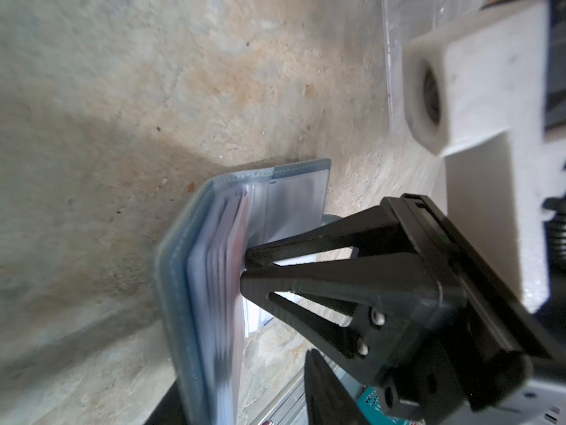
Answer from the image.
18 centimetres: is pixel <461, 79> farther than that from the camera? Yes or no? No
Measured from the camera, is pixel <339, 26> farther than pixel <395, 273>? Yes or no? Yes
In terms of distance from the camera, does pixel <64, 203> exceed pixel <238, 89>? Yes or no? No
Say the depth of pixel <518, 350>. Approximately 7.7 centimetres.
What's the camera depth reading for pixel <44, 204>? Roughly 6.0 centimetres from the viewpoint.
